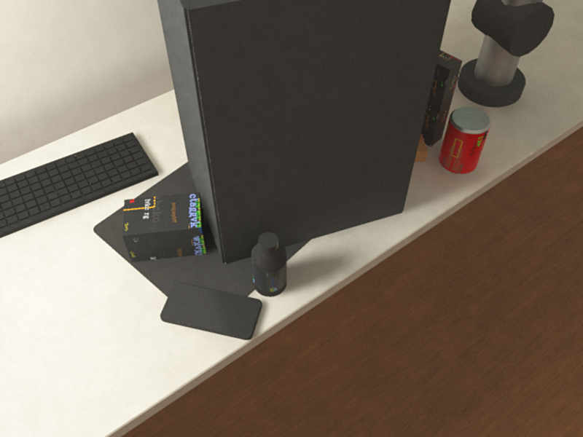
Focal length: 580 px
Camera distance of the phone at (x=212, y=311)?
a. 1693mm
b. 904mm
b
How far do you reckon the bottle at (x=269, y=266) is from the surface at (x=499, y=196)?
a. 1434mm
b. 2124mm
a
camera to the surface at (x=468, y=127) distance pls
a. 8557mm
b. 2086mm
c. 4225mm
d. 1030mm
d
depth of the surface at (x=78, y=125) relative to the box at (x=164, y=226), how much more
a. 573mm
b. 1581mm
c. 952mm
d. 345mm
d
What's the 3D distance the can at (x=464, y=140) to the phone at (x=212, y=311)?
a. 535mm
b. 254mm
a
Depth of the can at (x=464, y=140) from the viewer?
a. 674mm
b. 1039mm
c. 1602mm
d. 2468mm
b
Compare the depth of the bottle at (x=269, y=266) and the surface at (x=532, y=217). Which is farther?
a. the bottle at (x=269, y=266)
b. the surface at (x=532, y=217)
b
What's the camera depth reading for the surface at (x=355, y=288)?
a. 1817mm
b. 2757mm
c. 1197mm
a
